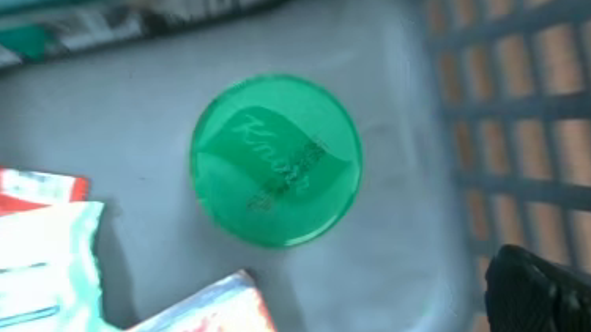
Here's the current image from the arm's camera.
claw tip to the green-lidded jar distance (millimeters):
96
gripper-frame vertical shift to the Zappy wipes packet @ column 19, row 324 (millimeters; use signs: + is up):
-134
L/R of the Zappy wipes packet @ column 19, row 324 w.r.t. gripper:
left
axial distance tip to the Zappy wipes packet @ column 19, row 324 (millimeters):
101
